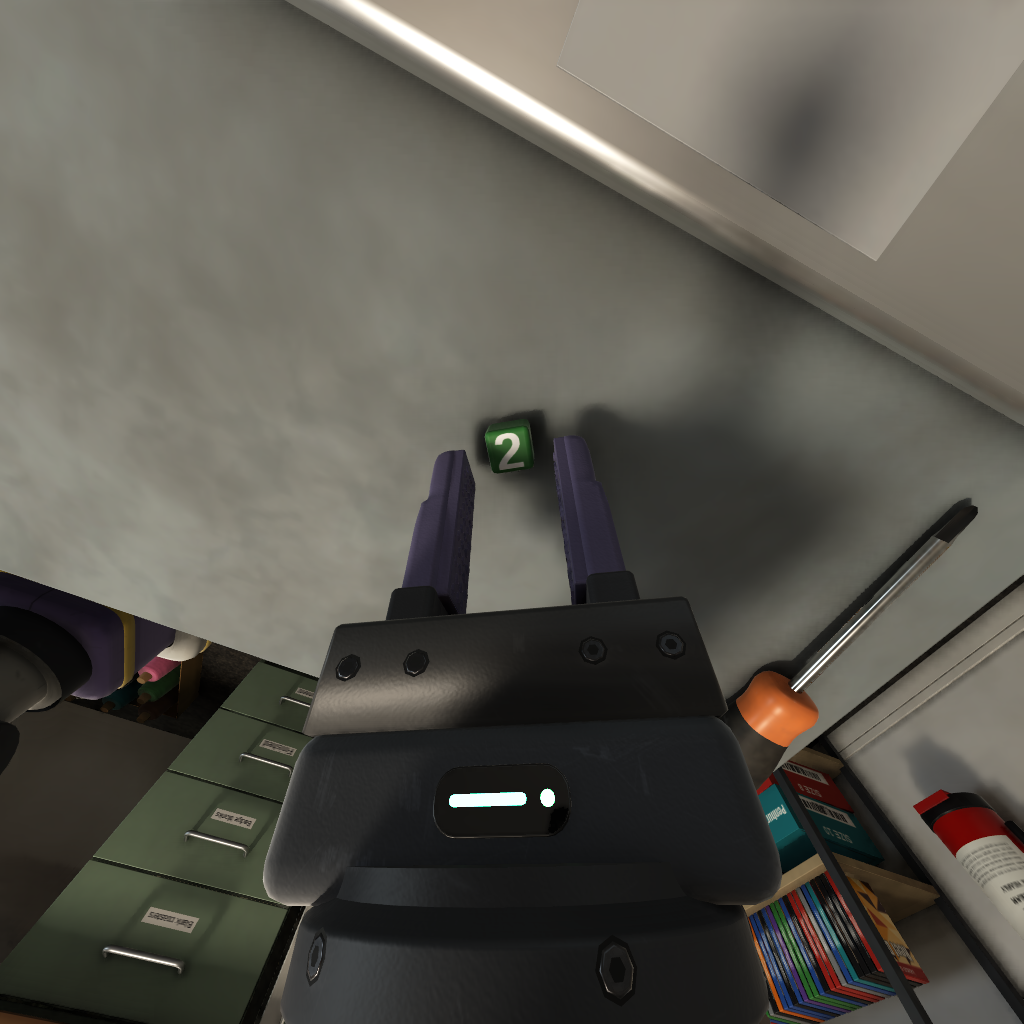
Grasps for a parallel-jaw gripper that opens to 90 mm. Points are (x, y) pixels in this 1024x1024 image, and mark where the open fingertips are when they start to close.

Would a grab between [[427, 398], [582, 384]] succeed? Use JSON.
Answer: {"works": false, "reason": "slips"}

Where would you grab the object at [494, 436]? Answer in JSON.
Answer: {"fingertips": [[463, 450], [561, 431]]}

